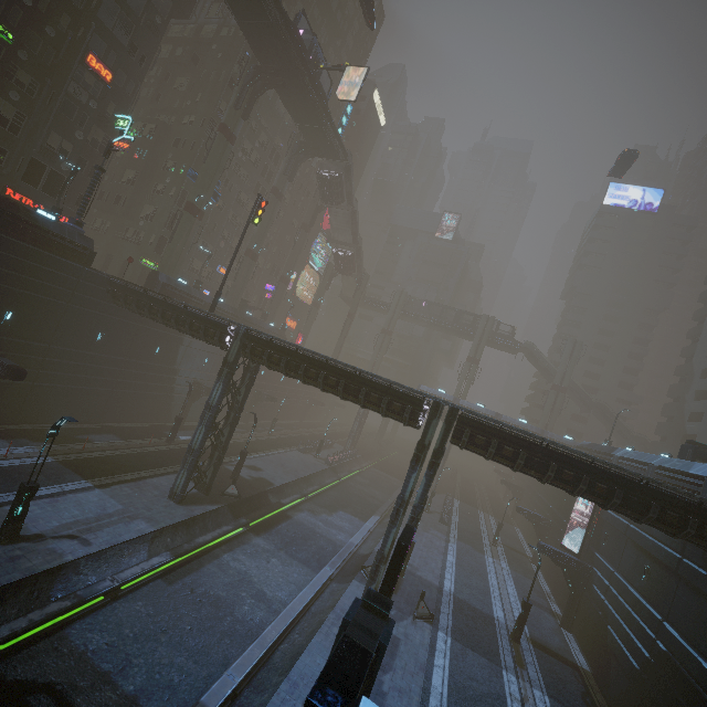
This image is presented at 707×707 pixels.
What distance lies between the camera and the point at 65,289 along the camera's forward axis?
80.8 ft

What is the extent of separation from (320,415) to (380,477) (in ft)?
87.5

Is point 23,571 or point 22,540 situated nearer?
point 23,571

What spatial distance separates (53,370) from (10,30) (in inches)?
957

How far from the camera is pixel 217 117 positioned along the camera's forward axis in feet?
137

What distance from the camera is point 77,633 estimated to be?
13.3 meters

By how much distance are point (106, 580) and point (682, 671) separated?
24998mm

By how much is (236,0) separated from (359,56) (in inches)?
1610

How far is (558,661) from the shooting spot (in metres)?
21.4

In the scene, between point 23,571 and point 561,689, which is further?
point 561,689

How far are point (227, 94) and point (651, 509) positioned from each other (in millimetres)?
53599

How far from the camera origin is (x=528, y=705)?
16.8m

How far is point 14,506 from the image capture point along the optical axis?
14609 millimetres

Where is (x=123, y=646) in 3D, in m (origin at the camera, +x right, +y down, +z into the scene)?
(-8.75, 11.14, 13.42)

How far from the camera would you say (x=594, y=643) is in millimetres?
22516

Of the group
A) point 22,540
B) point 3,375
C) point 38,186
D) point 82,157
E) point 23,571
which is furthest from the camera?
point 82,157

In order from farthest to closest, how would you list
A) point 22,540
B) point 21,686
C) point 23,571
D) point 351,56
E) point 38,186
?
point 351,56
point 38,186
point 22,540
point 23,571
point 21,686

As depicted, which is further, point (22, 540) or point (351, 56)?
point (351, 56)

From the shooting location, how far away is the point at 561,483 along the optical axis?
53.8ft

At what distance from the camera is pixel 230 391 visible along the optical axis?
936 inches

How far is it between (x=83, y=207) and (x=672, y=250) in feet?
304

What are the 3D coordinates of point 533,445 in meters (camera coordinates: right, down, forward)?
(8.41, 4.32, 16.56)

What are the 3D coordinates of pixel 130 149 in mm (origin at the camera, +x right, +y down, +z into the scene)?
(-27824, -25477, 44188)
